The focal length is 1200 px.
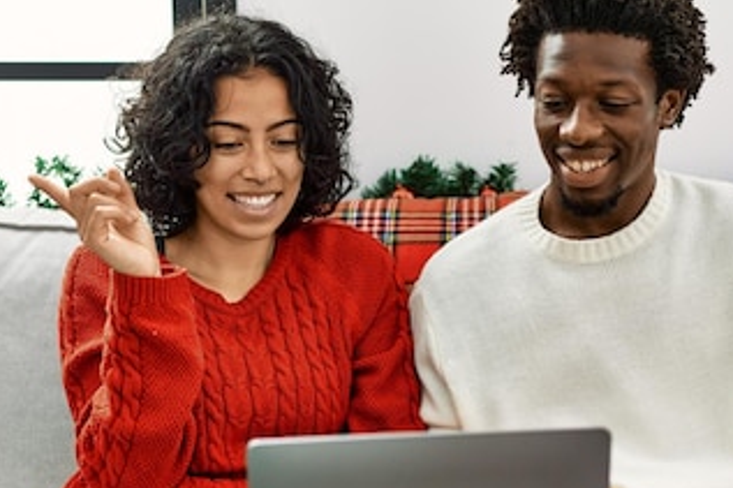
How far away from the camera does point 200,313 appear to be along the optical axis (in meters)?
1.34

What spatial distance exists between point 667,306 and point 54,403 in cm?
77

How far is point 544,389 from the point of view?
135 cm

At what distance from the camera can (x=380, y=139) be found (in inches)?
73.0

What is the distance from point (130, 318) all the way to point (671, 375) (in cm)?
59

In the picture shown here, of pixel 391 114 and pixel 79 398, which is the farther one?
pixel 391 114

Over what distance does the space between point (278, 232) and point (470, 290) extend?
243mm

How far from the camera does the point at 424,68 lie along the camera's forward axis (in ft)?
6.02

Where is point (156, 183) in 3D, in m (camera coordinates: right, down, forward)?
(-0.24, -0.07, 1.38)

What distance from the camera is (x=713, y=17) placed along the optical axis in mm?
1792

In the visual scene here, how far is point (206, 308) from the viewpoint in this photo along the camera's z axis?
1.34 meters

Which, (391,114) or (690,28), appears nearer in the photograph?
(690,28)

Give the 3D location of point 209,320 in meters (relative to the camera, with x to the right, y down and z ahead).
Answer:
(-0.17, 0.08, 1.34)

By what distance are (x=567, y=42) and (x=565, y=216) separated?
0.66ft

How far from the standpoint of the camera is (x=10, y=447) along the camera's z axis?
5.03 feet

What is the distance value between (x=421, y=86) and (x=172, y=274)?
0.69 meters

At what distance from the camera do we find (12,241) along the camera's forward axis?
163 centimetres

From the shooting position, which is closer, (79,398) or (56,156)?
(79,398)

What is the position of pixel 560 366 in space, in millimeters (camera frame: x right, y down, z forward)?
(220, 139, 1347)

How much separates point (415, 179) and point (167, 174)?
1.68 feet

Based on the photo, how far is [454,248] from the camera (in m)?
1.45
